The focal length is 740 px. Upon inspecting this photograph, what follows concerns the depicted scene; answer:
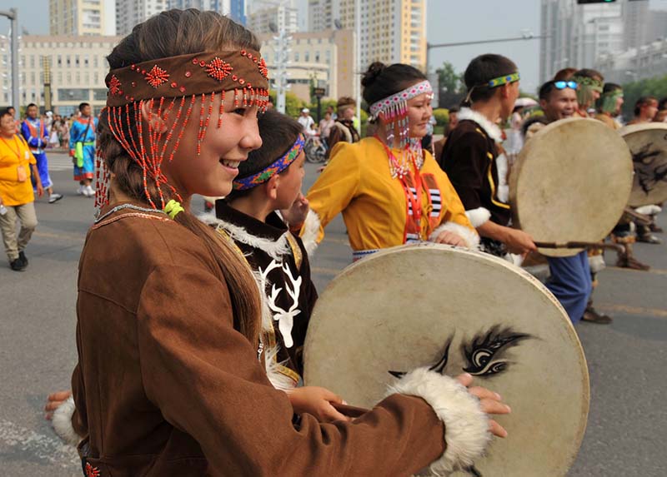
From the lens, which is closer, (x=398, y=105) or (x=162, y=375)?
(x=162, y=375)

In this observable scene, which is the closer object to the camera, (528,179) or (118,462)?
(118,462)

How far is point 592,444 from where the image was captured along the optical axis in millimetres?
3721

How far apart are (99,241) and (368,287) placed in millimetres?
992

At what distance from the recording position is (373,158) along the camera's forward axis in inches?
139

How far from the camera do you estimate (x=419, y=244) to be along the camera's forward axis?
6.82ft

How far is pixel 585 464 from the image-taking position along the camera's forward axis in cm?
351

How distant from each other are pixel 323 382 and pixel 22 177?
7.03 m

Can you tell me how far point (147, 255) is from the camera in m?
1.09

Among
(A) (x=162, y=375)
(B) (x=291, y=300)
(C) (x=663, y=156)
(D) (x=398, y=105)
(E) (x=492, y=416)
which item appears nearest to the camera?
(A) (x=162, y=375)

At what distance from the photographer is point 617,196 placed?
445cm

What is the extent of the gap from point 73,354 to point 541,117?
390 cm

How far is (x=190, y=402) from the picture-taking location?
1.03m

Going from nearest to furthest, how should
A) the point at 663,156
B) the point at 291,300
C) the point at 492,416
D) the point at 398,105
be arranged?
1. the point at 492,416
2. the point at 291,300
3. the point at 398,105
4. the point at 663,156

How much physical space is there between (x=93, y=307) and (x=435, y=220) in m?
2.56

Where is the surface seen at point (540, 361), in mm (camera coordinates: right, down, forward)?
(548, 327, 1945)

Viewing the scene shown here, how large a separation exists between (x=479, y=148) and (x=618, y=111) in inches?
286

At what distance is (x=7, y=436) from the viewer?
3.69m

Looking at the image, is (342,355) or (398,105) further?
(398,105)

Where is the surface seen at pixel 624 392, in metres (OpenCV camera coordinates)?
(1.76, 0.93, 4.43)

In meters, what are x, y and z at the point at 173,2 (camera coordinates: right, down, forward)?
(-0.95, -1.39, 4.34)

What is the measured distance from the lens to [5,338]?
5.27 meters

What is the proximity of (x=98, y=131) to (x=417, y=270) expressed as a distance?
971 millimetres
